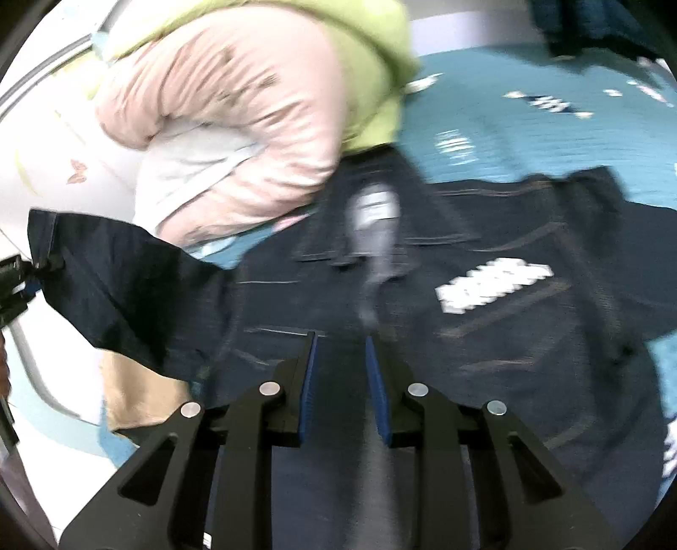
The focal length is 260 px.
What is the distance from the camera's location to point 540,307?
164mm

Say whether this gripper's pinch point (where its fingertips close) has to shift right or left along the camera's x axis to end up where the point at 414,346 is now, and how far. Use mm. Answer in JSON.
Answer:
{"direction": "right", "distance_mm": 66}

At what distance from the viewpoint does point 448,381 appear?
0.621 feet

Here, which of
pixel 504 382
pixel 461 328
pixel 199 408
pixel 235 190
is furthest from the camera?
pixel 235 190

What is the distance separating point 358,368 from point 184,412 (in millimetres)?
184

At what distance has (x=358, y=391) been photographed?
219mm

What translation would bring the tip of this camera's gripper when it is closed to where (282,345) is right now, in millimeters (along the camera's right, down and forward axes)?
(-63, 39, 146)

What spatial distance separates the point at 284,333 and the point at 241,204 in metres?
0.222

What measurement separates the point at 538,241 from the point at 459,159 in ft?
0.581

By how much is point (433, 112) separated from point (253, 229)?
15.97 inches

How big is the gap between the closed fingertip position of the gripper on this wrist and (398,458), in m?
0.133

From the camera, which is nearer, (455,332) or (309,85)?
(455,332)

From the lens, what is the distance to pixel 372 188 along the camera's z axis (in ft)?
1.094

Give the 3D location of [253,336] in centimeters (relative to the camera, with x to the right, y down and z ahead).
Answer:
(-10.4, 7.3, 29.9)

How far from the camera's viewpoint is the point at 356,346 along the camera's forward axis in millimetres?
240

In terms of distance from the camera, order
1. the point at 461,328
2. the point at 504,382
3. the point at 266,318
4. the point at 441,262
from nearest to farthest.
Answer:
the point at 504,382
the point at 461,328
the point at 441,262
the point at 266,318

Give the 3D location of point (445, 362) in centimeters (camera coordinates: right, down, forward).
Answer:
(9.0, 7.3, 19.8)

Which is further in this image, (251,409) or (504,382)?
(504,382)

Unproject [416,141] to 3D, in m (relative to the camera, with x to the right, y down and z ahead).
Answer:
(0.128, -0.222, 0.374)

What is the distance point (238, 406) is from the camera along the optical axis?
0.225 ft

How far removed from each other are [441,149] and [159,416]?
1.844 feet

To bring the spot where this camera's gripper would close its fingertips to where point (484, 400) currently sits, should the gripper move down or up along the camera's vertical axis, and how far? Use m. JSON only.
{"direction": "down", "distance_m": 0.062}

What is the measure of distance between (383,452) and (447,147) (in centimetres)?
39.4

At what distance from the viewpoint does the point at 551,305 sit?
15.8 centimetres

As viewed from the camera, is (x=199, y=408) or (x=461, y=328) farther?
(x=461, y=328)

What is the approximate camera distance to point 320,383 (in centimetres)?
23.8

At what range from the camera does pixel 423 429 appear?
61 millimetres
